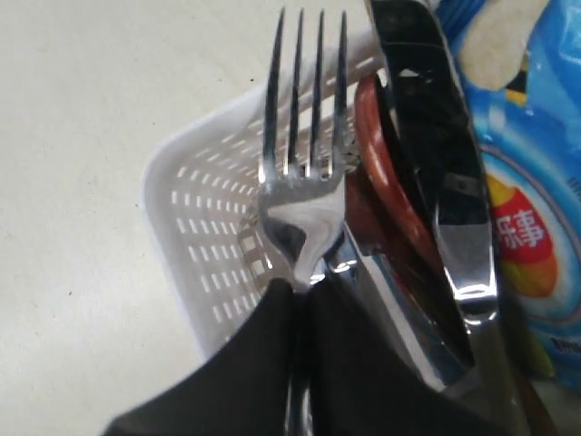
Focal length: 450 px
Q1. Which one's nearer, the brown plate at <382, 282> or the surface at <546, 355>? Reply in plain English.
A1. This image doesn't seem to have a brown plate in it.

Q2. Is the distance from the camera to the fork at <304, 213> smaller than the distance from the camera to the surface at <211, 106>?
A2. Yep.

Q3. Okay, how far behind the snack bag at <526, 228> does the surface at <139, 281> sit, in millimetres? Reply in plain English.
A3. The extra depth of the surface at <139, 281> over the snack bag at <526, 228> is 113 mm.

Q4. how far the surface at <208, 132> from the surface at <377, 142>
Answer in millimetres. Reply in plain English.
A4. The real-world distance between the surface at <208, 132> and the surface at <377, 142> is approximately 51 mm.

